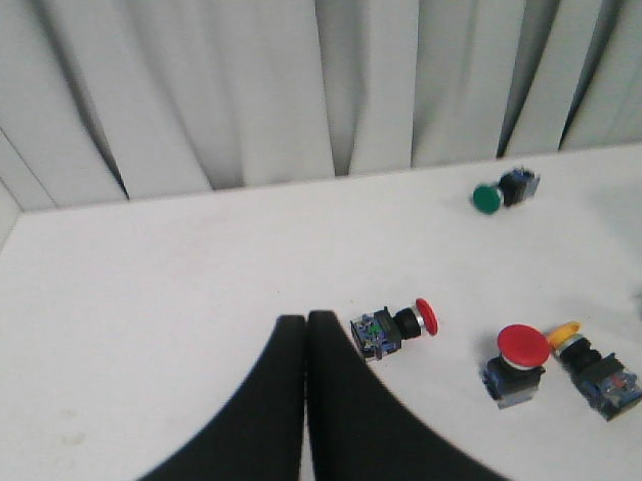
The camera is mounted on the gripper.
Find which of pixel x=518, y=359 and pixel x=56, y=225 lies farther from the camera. pixel x=56, y=225
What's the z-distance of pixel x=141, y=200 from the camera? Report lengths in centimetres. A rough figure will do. 65
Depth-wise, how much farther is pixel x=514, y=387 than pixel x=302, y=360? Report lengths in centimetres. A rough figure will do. 31
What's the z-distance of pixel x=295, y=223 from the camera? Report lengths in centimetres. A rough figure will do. 60
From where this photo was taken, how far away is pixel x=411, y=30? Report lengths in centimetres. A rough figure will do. 50
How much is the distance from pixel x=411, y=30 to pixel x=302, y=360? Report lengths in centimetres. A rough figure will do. 48
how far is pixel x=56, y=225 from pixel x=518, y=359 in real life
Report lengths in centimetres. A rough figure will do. 54
